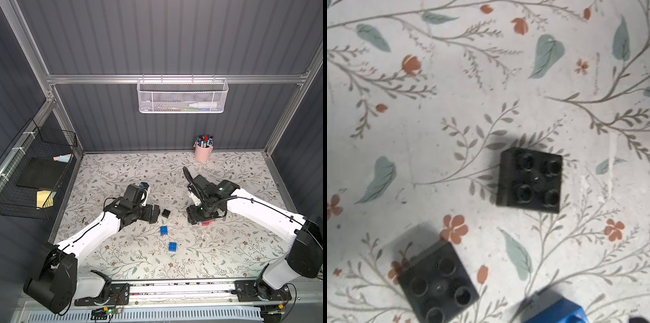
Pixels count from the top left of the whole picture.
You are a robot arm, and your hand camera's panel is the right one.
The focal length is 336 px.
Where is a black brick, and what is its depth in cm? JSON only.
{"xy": [436, 295], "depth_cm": 16.6}
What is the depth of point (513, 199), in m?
0.183
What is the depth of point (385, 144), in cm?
19.0
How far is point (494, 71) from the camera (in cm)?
21.3
